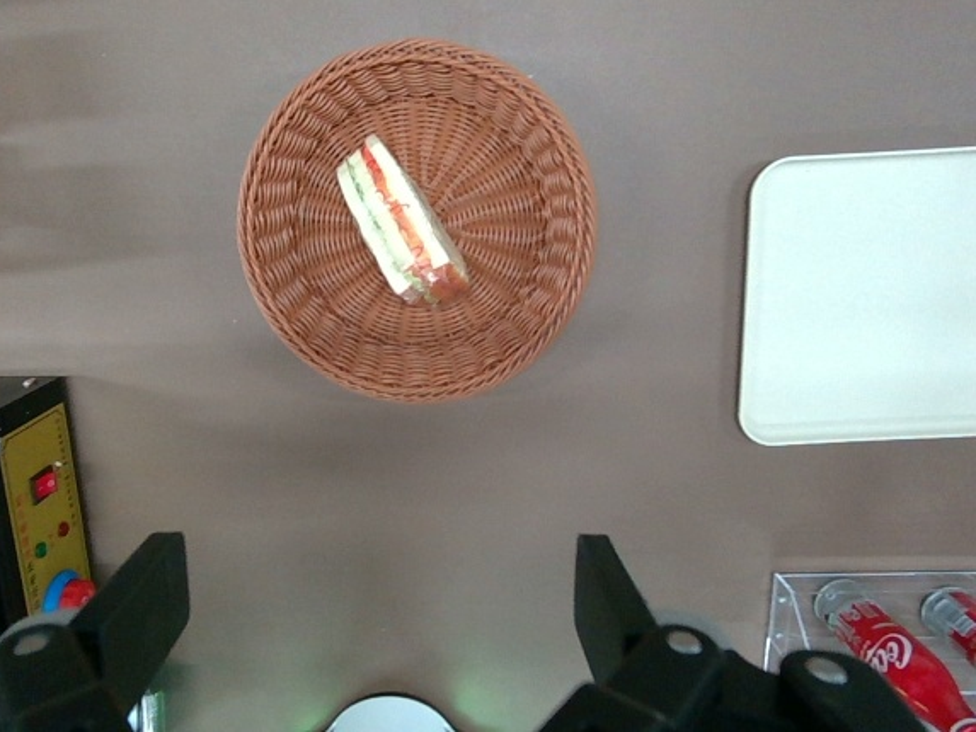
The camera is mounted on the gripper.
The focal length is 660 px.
**Question:** In the wrist camera image, does the basket at (x=288, y=280) need to be moved right or left to be at the tray at (x=866, y=298)? Return JSON.
**Answer:** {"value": "right"}

**Question:** To bring the sandwich to the tray at (x=866, y=298), is the motion to the right or to the left in the image? Return JSON.
**Answer:** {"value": "right"}

**Question:** Would a 60 cm gap between the fingers be too small for the basket at (x=288, y=280)? Return JSON.
**Answer:** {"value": false}

